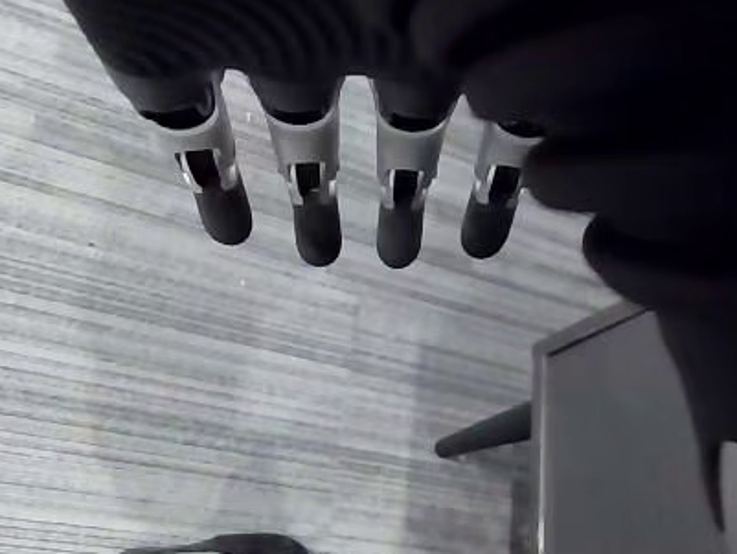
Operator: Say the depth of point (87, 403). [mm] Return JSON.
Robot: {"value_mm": 583}
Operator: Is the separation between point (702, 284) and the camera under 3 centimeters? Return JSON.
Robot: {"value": false}
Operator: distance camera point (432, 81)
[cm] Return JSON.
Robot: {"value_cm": 7.6}
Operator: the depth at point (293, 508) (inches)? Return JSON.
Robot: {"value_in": 23.7}
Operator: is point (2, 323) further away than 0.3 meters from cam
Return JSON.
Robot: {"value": true}
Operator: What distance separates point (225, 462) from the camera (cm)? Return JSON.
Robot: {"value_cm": 59.8}
